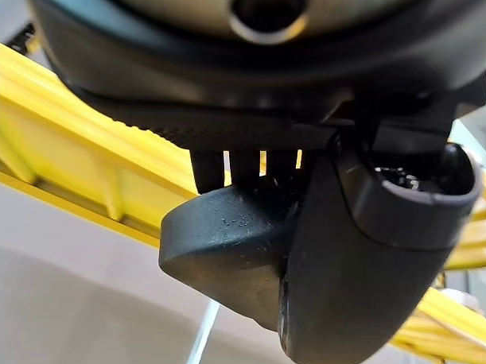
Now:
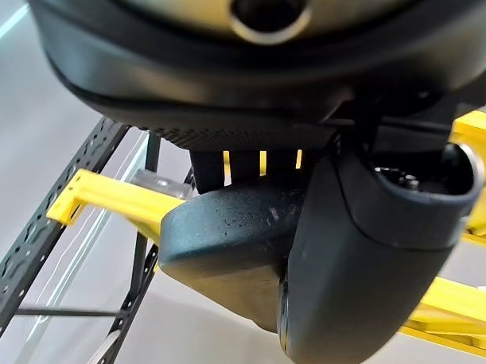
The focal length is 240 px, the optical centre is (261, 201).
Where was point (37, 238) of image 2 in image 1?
out of view
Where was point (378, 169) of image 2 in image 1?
on the gripper
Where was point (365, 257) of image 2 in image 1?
on the gripper
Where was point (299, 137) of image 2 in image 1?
on the gripper
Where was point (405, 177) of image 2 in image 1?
on the gripper
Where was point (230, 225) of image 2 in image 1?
moved
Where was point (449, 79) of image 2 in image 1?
on the gripper
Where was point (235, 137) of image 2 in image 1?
on the gripper
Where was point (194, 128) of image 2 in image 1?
on the gripper
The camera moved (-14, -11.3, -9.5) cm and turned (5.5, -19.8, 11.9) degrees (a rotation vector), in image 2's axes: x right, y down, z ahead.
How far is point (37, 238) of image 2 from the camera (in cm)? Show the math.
Match in image 1: out of view, so can't triangulate
Depth ≈ 40.5 cm
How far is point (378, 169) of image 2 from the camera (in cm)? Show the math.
Match in image 1: it moves with the camera, so can't triangulate
Depth ≈ 5.6 cm
